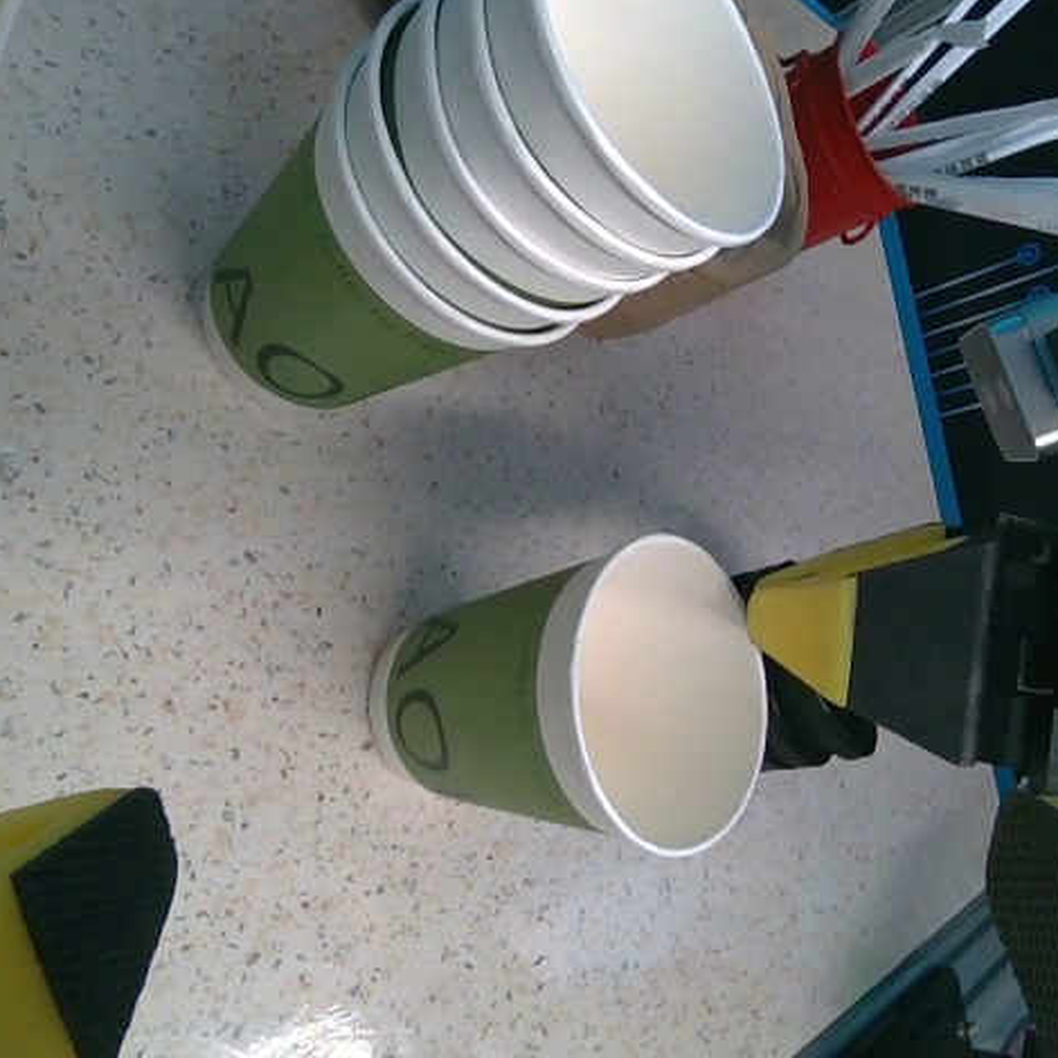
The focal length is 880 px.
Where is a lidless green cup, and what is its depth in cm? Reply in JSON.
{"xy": [525, 696], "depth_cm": 22.5}
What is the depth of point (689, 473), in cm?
46.3
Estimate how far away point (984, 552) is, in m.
0.219
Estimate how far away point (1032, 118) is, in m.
0.452
